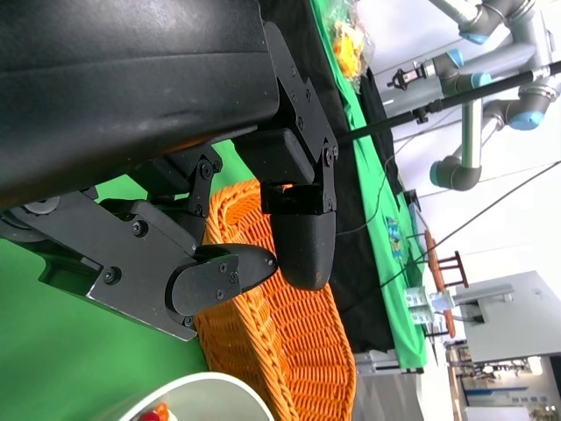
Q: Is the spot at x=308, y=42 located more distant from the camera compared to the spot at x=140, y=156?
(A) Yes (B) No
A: (A) Yes
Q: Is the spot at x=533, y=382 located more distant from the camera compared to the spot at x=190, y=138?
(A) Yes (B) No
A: (A) Yes
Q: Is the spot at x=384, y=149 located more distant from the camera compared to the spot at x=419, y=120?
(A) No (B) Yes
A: (B) Yes
